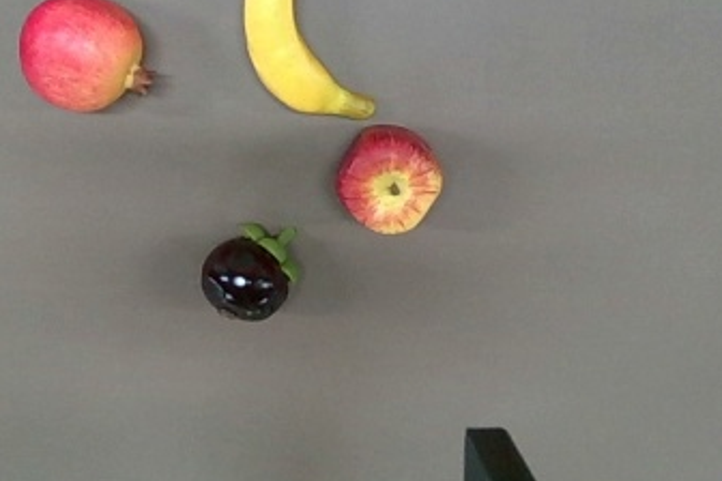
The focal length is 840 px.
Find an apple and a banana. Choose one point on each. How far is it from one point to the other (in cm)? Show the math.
Apple: at (387, 170), depth ≈ 52.7 cm
Banana: at (286, 63), depth ≈ 54.2 cm
Offset in the image plane ≈ 9.4 cm
Depth offset = 54.2 - 52.7 = 1.5 cm
Distance = sqrt(offset in the image plane^2 + depth offset^2) = sqrt(9.4^2 + 1.5^2) = 9.5 cm
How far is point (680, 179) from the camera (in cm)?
57.7
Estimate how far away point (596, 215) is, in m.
0.59
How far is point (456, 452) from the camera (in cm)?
63.7
